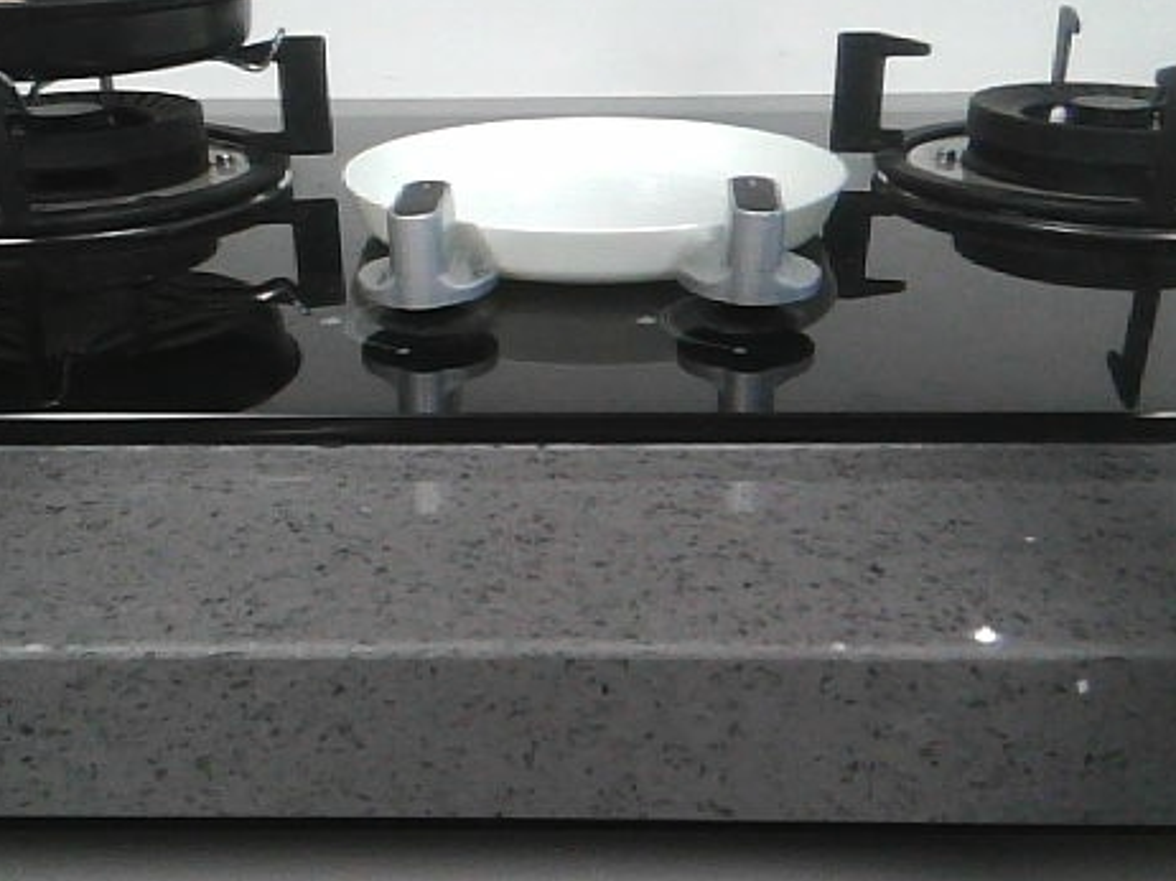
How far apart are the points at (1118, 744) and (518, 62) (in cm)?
63.0
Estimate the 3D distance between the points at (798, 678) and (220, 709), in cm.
10.9
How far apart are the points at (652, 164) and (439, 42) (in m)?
0.292
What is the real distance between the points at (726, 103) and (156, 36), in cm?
41.9
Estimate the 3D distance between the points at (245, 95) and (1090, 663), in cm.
68.2
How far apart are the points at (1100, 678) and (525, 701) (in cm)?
10.7
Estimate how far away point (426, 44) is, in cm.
77.6
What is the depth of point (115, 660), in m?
0.235
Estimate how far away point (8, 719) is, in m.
0.240
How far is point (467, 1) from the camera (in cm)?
76.7
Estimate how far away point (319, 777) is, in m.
0.243
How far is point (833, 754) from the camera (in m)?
0.239
